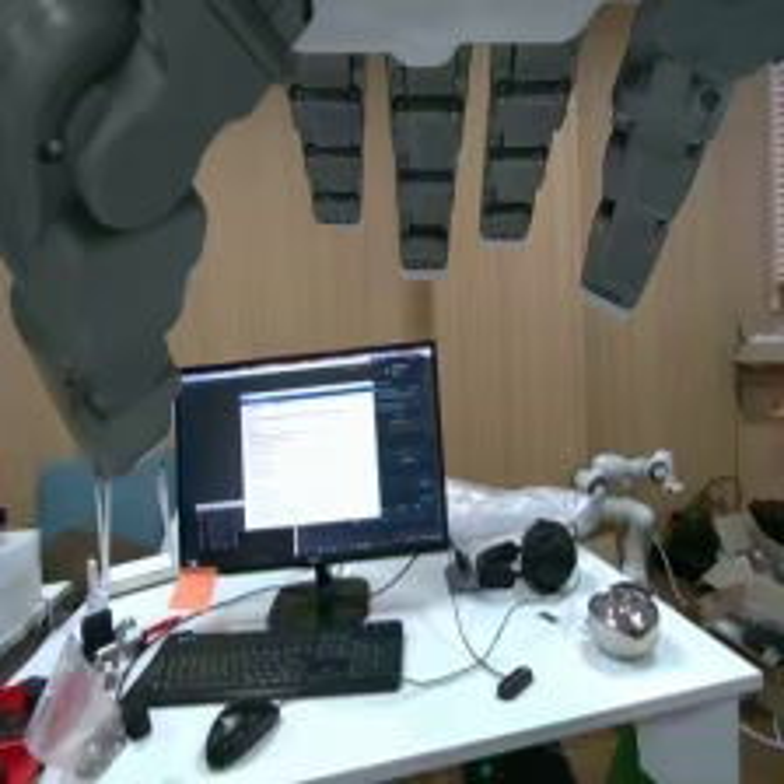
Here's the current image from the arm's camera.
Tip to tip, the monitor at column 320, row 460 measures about 53.0 cm.
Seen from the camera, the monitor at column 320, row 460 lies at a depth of 97.3 cm.
